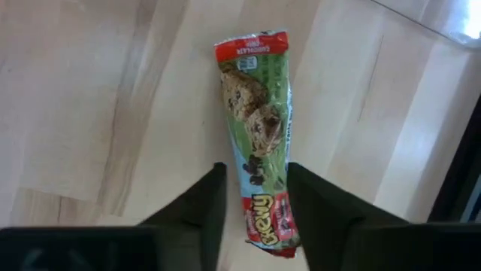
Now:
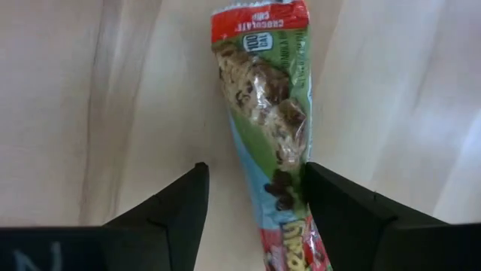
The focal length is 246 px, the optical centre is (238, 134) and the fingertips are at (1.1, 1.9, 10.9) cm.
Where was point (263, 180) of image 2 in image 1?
[243, 162]
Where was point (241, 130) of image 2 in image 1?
[231, 126]
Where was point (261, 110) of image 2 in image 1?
[245, 111]
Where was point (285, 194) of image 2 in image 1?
[257, 173]
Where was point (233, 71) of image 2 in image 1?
[229, 83]
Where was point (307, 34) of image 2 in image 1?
[284, 58]
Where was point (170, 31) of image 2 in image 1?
[184, 51]
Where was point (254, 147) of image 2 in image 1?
[238, 139]
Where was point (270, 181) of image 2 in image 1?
[247, 162]
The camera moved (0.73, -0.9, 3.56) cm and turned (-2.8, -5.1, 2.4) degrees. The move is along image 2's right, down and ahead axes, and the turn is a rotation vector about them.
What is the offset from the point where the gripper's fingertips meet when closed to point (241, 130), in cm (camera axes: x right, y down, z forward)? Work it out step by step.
Same point in image 1: (231, 126)
Lens distortion: small
Corrected for the turn = (231, 126) rotated by (2.8, 5.1, -2.4) degrees = (252, 114)
Disparity in y = 114 − 130 = -16 px
Pixels from centre = 114 − 134 = -20 px
Depth = (focal length × move down − pixels from centre × move ahead) ÷ disparity = (246 × (-0.9) − (-20) × 3.56) ÷ (-16) = (-221.4 − (-71.2)) ÷ (-16) = -150.2 ÷ (-16) = 9.4 cm
Right of the camera = (x − centre x) × depth ÷ focal length = (241 − 238) × 9.4 ÷ 246 = 0.1 cm
Down from the camera = (y − centre y) × depth ÷ focal length = (130 − 134) × 9.4 ÷ 246 = -0.2 cm
Offset = (right, down, depth) − fingertips = (0.1, -0.2, 9.4) − (1.1, 1.9, 10.9) = (-1.0, -2.1, -1.5) cm
Between the fingers? no
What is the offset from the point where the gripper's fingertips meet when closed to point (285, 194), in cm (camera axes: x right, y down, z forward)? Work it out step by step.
Same point in image 1: (257, 173)
Lens distortion: small
Corrected for the turn = (257, 173) rotated by (2.8, 5.1, -2.4) degrees = (280, 160)
Disparity in y = 160 − 194 = -34 px
Pixels from centre = 160 − 134 = 26 px
Depth = (focal length × move down − pixels from centre × move ahead) ÷ disparity = (246 × (-0.9) − 26 × 3.56) ÷ (-34) = (-221.4 − 92.56) ÷ (-34) = -313.96 ÷ (-34) = 9.2 cm
Right of the camera = (x − centre x) × depth ÷ focal length = (285 − 238) × 9.2 ÷ 246 = 1.8 cm
Down from the camera = (y − centre y) × depth ÷ focal length = (194 − 134) × 9.2 ÷ 246 = 2.2 cm
Offset = (right, down, depth) − fingertips = (1.8, 2.2, 9.2) − (1.1, 1.9, 10.9) = (0.7, 0.3, -1.7) cm
Between the fingers? yes
